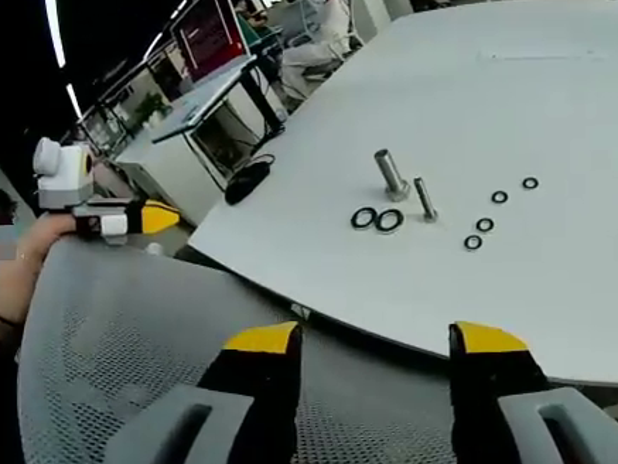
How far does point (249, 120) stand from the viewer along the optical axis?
2.433 metres

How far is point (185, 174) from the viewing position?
2.203 m

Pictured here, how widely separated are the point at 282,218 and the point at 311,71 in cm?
224.5

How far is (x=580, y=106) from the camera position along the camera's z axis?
273 millimetres

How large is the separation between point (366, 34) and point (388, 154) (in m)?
3.594

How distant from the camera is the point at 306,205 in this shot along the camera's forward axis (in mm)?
465

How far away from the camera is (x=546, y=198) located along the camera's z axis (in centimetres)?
24.7

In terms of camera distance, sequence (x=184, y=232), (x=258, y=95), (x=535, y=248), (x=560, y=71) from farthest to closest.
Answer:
(x=184, y=232) > (x=258, y=95) > (x=560, y=71) > (x=535, y=248)

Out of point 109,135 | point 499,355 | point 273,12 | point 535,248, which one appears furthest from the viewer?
point 109,135

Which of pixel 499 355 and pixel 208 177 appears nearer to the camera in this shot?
pixel 499 355

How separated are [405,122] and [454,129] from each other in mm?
100

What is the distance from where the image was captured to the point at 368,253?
34.1 centimetres

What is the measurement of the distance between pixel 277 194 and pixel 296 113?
1.058 feet

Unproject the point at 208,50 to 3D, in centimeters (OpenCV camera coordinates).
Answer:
(-32.6, -52.4, 74.2)

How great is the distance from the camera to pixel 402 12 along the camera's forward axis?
10.999ft

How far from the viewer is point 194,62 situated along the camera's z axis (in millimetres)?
824

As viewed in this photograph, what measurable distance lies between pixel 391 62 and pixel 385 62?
2.4cm

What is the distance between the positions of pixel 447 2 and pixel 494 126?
5.202 meters

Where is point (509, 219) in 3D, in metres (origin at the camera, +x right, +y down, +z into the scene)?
(0.209, -0.008, 0.263)

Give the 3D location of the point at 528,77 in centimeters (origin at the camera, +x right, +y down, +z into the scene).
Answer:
(38.2, -27.0, 37.0)

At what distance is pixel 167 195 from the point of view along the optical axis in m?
2.203

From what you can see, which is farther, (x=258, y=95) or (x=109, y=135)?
(x=109, y=135)

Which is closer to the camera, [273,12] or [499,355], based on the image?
[499,355]
